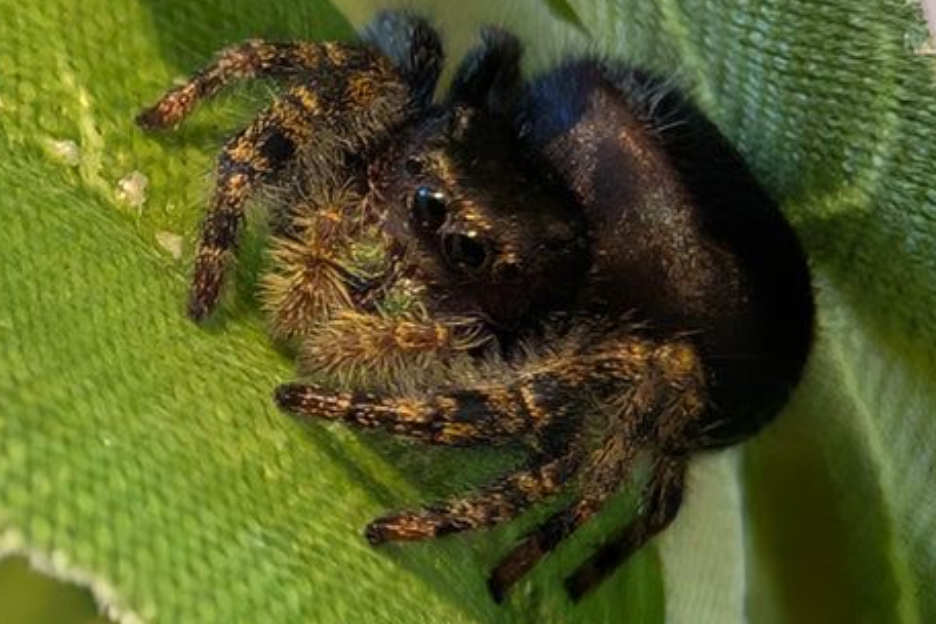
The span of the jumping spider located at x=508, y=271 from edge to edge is 10mm.
